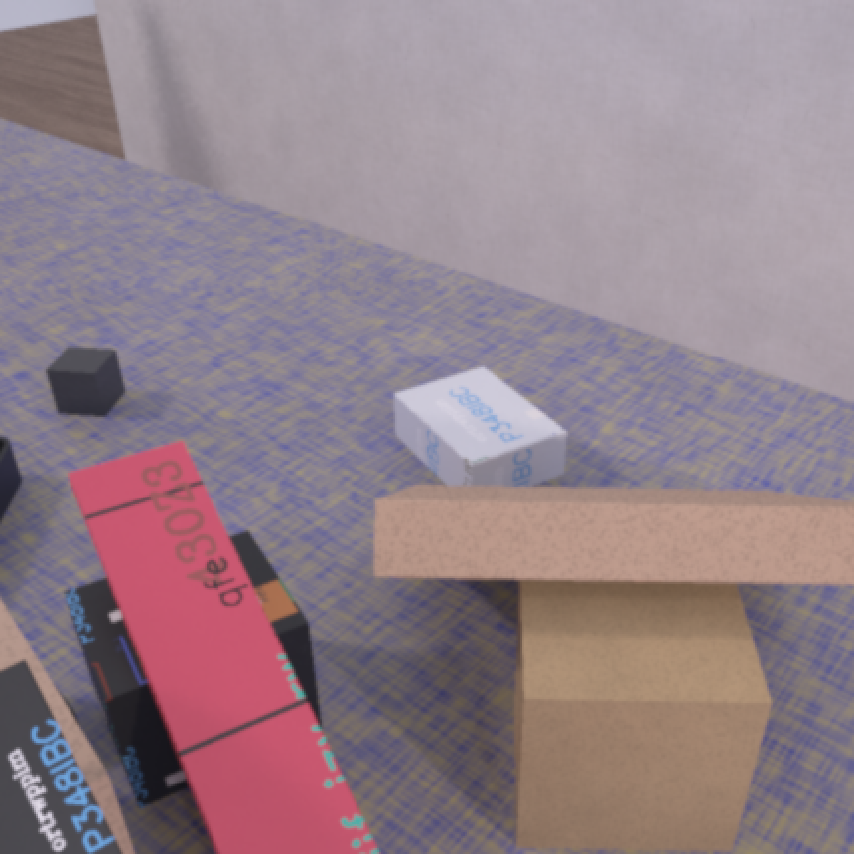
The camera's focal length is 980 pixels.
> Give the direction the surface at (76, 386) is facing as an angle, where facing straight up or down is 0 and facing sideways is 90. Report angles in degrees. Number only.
90
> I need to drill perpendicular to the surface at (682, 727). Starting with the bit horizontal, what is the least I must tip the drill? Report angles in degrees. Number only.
0
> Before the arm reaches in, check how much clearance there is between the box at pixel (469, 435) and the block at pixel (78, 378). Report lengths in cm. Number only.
15.8
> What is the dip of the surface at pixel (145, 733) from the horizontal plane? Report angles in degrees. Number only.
90
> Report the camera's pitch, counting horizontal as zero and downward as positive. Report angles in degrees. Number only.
33
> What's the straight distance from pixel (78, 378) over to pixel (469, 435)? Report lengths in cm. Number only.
21.4
